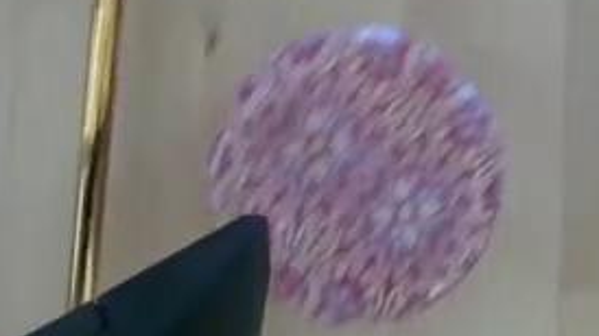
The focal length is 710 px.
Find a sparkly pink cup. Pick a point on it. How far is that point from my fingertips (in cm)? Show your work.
Where the fingertips would meet: at (446, 248), depth: about 11.0 cm
Sparkly pink cup: at (357, 171), depth: about 14.4 cm
Ahead = object depth - fingertip depth = 14.4 - 11.0 = 3.4 cm
Right of the fingertips: about -1.5 cm
Down from the fingertips: about -1.0 cm
Distance = sqrt(ahead^2 + right^2 + down^2) = sqrt(3.4^2 + (-1.5)^2 + (-1.0)^2) = 3.8 cm
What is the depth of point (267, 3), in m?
0.180
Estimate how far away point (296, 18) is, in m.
0.182
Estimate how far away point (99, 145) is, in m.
0.170
